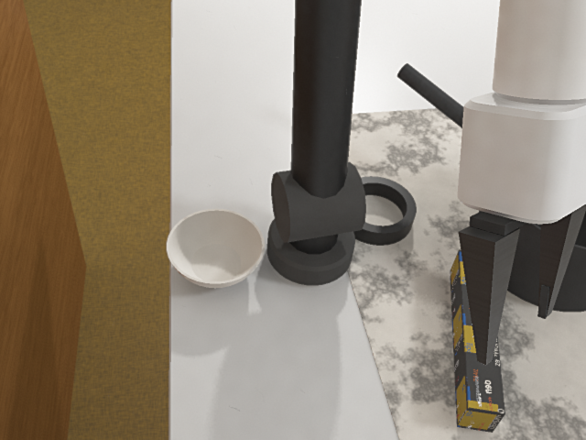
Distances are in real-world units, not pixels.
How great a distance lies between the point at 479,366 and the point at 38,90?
1.016m

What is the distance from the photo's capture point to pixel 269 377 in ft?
2.319

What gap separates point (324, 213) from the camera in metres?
0.718

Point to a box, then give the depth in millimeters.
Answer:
(469, 373), 678 millimeters

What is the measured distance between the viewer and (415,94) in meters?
1.061

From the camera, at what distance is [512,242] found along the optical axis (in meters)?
0.337

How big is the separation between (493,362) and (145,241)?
133.1 centimetres

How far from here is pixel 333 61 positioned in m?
0.624

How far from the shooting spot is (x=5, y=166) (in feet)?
3.489

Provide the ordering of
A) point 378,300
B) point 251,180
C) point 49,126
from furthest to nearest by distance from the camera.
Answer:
point 49,126
point 251,180
point 378,300

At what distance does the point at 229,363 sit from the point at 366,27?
708 mm

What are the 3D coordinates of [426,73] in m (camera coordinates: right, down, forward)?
(0.220, -0.241, 1.102)

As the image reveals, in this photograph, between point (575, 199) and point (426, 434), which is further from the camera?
point (426, 434)

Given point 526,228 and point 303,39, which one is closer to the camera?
point 303,39

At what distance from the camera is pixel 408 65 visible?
858mm

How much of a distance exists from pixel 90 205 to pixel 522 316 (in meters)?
1.444

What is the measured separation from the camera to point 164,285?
1.769 meters

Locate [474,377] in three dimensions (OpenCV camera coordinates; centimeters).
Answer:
(18.4, 15.9, 67.6)
